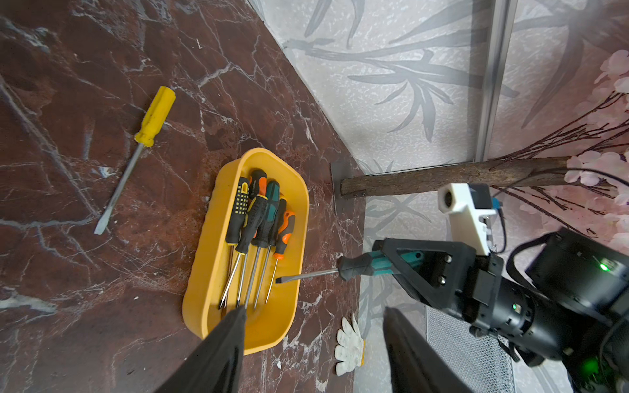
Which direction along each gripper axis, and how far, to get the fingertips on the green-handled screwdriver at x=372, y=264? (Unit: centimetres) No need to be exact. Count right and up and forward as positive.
[7, -9, 13]
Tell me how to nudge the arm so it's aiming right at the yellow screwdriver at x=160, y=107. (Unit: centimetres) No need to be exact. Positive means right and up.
[-17, 6]
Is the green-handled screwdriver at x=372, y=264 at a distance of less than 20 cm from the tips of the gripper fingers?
Yes.
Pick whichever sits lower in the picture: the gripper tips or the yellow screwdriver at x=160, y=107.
The gripper tips.
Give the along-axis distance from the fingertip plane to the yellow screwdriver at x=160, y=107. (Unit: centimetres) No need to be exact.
20
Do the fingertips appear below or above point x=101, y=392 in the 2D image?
Above.
